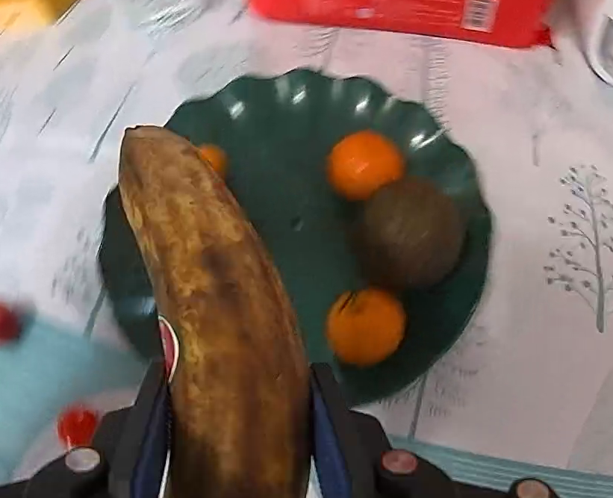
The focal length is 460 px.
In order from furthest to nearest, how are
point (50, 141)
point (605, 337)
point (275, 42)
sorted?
point (275, 42)
point (50, 141)
point (605, 337)

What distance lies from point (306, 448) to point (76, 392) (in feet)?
0.690

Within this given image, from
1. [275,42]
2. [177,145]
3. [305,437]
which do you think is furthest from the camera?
[275,42]

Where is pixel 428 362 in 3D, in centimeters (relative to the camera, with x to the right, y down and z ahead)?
(6.3, 5.7, 22.1)

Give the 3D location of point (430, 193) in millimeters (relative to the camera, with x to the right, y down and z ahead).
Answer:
(64, -28, 228)

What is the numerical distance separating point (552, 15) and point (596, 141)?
0.177 m

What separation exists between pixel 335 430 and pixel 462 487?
0.030 metres

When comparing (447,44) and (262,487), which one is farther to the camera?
(447,44)

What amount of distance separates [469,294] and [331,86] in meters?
0.177

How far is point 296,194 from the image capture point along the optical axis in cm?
29.5

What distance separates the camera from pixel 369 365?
0.759 ft

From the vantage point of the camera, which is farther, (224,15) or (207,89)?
(224,15)

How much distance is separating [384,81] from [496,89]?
97 mm

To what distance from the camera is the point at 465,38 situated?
36.6 centimetres

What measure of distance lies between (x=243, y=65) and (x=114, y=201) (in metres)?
0.172

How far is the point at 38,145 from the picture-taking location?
1.136 feet

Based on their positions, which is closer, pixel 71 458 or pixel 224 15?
pixel 71 458

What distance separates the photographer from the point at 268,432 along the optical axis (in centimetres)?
9.2

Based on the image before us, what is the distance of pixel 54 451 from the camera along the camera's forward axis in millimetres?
230

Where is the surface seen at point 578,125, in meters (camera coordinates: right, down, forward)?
(0.229, -0.101, 0.321)

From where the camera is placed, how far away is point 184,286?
104 millimetres

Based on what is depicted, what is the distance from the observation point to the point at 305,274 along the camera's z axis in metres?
0.270

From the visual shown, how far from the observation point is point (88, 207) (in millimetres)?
311
